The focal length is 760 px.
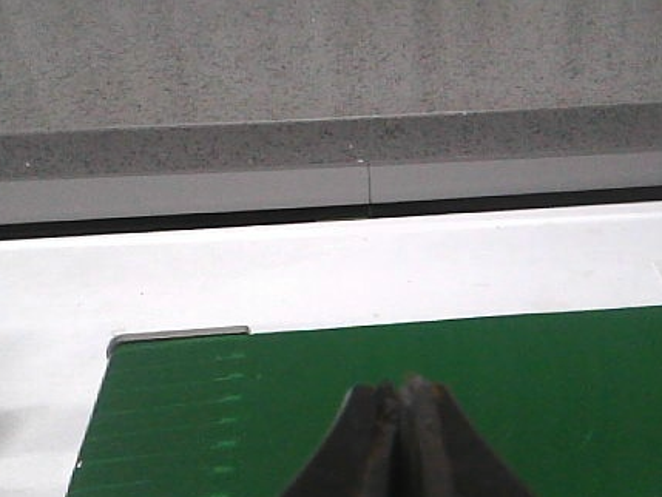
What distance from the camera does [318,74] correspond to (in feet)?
2.052

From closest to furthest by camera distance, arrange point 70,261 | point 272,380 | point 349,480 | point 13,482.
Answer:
point 349,480 < point 272,380 < point 13,482 < point 70,261

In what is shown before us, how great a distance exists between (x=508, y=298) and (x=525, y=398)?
16.6cm

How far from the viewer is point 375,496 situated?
0.257 feet

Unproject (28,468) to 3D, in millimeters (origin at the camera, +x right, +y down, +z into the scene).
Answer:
(-175, 129, 462)

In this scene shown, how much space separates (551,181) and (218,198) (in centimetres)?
27.0

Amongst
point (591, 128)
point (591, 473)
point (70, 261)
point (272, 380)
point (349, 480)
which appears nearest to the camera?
point (349, 480)

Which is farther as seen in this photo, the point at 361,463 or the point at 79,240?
the point at 79,240

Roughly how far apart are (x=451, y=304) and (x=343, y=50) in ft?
0.832

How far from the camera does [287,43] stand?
0.677 meters

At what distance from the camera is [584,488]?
1.108ft

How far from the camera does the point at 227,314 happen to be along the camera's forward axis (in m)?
0.549

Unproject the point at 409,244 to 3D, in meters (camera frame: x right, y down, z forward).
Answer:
(0.062, -0.003, 0.596)

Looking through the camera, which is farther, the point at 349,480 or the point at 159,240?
the point at 159,240

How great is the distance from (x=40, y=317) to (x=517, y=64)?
1.359 ft

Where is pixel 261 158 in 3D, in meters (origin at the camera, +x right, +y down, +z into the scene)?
(-0.053, -0.069, 0.591)

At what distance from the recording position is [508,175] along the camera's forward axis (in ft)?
1.991

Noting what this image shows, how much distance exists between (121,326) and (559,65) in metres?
0.395

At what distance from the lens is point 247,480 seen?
36.1 centimetres

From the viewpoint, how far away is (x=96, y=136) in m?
0.581

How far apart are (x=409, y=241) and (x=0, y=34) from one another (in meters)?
0.421

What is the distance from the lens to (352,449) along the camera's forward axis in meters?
0.089

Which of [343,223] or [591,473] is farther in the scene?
[343,223]
